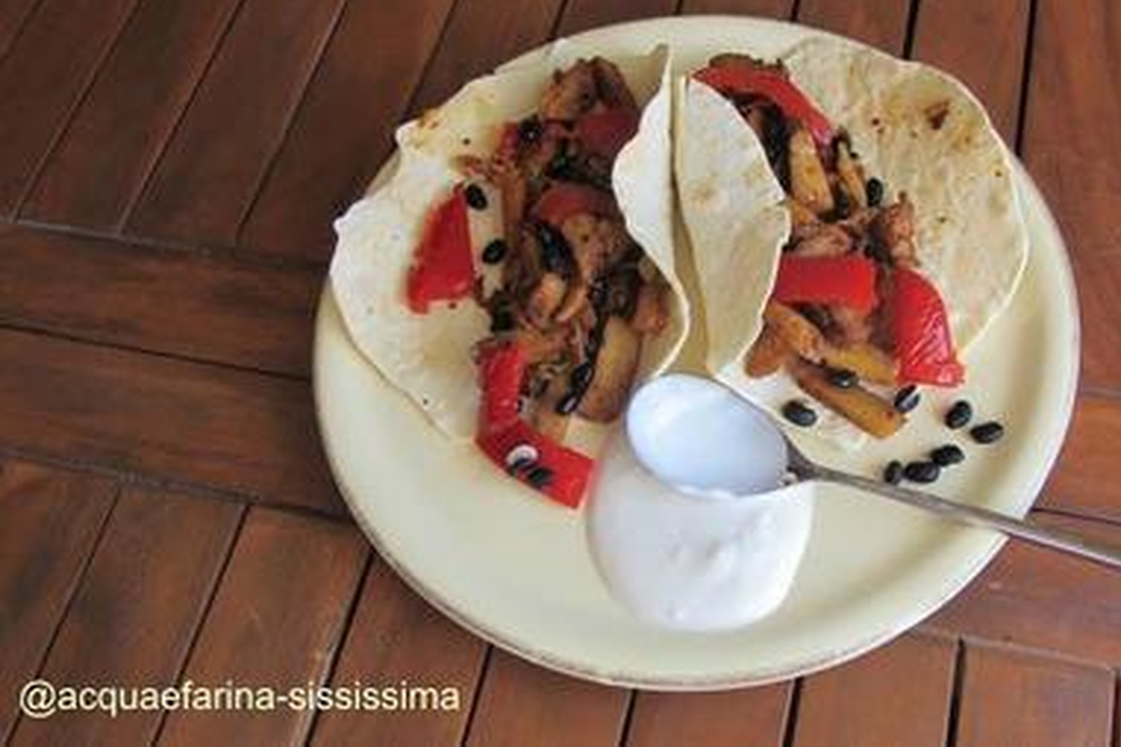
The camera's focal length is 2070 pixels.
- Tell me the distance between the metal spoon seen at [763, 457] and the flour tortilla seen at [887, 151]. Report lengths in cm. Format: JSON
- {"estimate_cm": 15.3}
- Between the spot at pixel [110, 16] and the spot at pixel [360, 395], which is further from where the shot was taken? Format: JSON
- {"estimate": "spot at pixel [110, 16]"}
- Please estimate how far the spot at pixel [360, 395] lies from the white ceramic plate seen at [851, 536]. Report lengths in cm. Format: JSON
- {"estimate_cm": 19.9}
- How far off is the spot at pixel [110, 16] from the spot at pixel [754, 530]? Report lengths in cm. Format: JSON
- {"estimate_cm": 44.1}
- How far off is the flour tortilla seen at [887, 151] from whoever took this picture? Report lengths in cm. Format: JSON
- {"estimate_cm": 84.5}
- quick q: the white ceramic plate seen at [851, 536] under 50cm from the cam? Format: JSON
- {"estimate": false}
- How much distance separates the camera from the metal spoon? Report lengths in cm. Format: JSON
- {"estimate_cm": 76.9}
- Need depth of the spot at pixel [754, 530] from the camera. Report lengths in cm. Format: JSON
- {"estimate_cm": 76.2}
